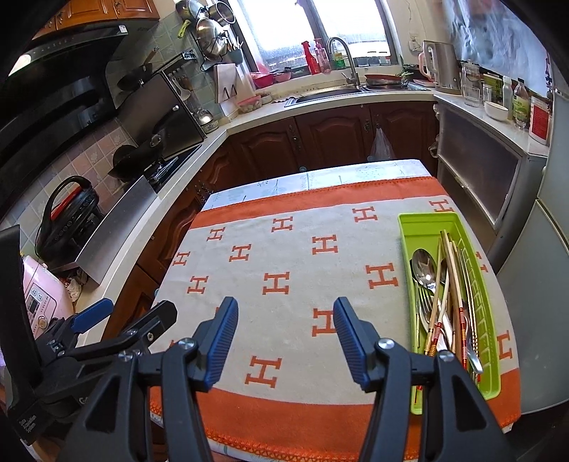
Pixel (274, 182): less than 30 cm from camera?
no
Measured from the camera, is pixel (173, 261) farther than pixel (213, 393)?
yes
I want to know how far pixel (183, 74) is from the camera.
It's 84.5 cm away.
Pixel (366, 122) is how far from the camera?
Roughly 87.2 cm.
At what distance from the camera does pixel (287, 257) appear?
39.9 cm from the camera.
